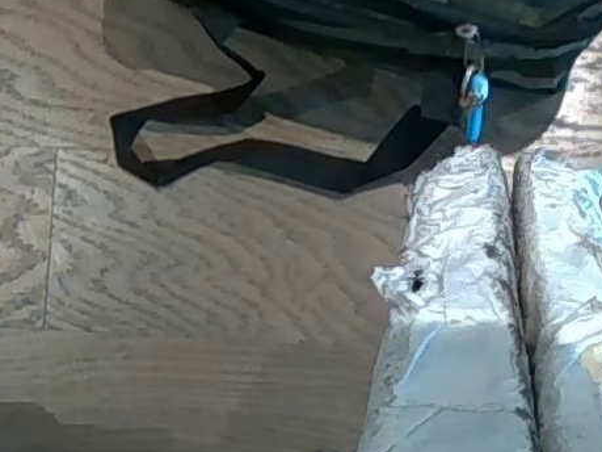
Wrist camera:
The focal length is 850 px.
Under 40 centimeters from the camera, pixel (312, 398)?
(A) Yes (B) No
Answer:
B
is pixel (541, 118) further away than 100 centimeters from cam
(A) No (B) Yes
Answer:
A
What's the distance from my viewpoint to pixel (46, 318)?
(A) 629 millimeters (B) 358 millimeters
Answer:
A
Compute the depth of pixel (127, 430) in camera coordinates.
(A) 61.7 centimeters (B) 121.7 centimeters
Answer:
A
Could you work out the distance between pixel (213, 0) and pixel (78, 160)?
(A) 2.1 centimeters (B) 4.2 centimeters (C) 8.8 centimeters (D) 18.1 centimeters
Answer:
D
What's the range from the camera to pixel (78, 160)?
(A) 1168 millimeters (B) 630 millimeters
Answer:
B
